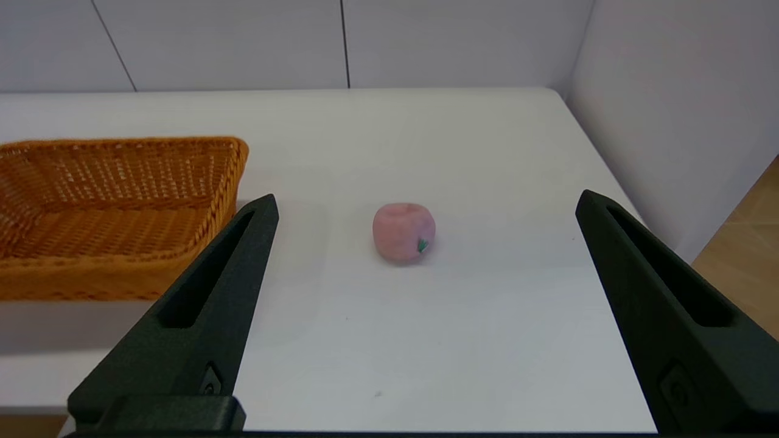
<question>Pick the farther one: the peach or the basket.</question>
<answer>The basket</answer>
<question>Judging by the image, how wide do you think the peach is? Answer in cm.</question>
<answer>6.0 cm</answer>
